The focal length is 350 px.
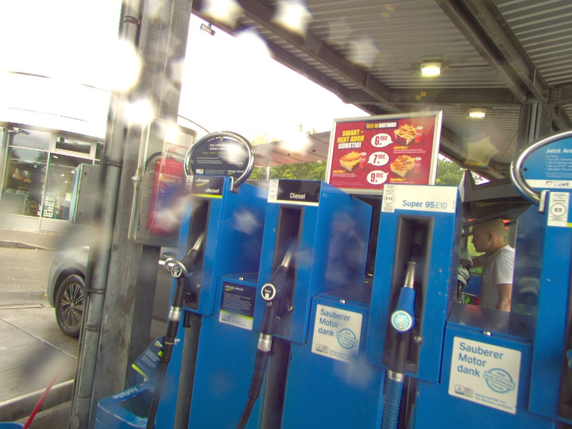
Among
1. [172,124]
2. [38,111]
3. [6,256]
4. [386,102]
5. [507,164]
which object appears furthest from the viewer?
[507,164]

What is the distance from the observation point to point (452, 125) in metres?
1.27

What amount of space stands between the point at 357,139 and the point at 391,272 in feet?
4.04

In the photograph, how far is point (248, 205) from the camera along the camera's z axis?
1419 mm

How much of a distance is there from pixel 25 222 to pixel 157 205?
1404 cm

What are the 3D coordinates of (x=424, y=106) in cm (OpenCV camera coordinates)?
(44, -33, 115)

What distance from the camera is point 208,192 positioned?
4.56 feet

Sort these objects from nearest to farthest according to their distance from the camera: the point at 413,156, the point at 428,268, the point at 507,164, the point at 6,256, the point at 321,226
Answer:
the point at 321,226
the point at 413,156
the point at 428,268
the point at 6,256
the point at 507,164

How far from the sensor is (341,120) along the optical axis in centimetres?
130

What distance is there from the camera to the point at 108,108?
2.10 meters

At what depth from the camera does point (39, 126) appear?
12.4 meters

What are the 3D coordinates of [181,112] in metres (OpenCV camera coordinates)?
(-0.58, -0.54, 1.93)

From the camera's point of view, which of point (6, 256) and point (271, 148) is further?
point (271, 148)

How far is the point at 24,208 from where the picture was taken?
13068 mm

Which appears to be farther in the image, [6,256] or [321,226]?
[6,256]

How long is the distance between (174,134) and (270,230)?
0.79 m

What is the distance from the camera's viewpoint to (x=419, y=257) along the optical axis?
6.66ft

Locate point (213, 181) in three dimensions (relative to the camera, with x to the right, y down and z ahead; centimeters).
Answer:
(-29, -13, 138)

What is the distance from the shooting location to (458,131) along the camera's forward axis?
1.22 metres

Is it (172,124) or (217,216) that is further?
(172,124)

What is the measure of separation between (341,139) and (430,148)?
0.32 metres

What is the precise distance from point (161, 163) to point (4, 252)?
9158mm

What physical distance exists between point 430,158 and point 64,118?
47.6ft
